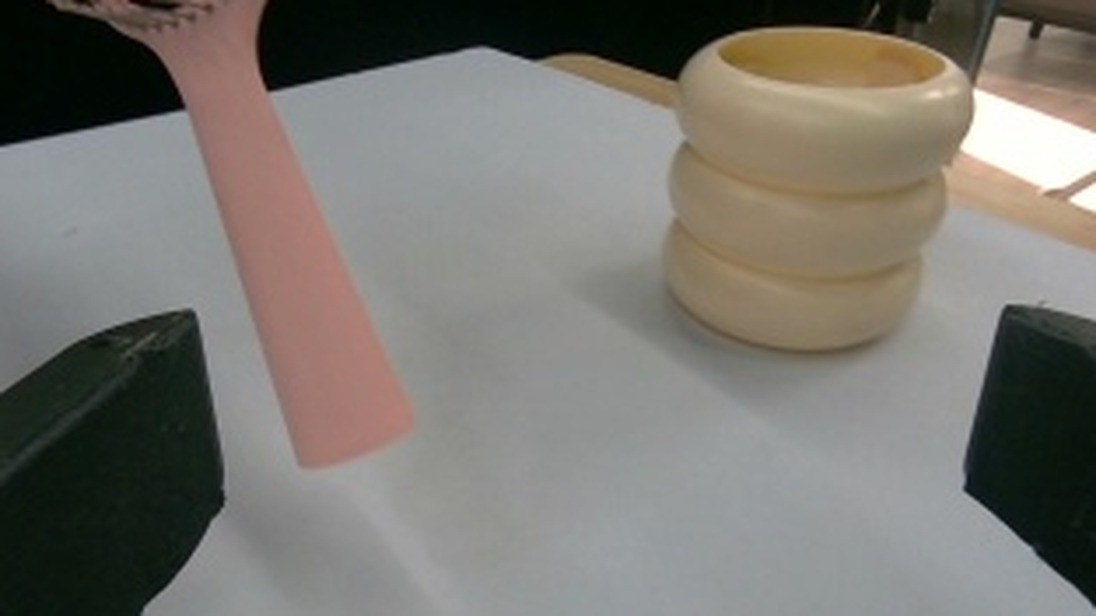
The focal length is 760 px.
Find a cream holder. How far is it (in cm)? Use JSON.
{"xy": [824, 113], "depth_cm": 23.7}
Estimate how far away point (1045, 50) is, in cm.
314.4
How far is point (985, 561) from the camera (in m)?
0.21
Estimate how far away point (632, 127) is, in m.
0.50
